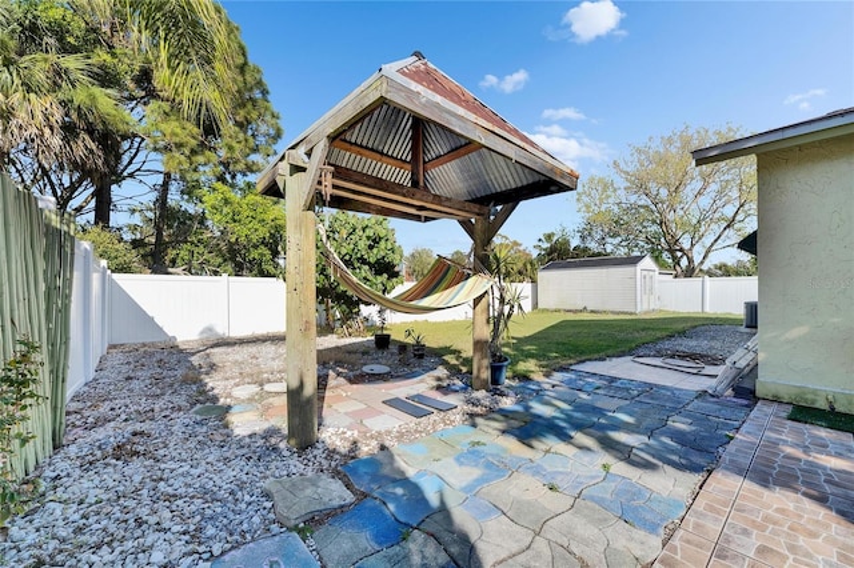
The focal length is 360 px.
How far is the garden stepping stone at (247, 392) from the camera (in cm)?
465.2
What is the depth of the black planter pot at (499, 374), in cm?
460.2
